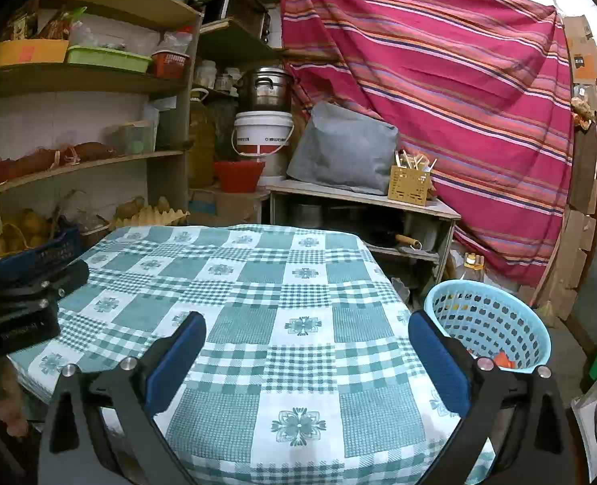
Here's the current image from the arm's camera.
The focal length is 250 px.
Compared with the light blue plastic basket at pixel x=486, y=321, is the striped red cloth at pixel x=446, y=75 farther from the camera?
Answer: yes
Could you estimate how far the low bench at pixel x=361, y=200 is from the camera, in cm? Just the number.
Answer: 86.8
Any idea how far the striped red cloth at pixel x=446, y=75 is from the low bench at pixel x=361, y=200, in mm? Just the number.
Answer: 854
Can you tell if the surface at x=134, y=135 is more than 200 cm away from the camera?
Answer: no
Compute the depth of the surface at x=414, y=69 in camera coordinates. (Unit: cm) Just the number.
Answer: 91.9
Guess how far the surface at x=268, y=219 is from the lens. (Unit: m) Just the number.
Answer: 1.065
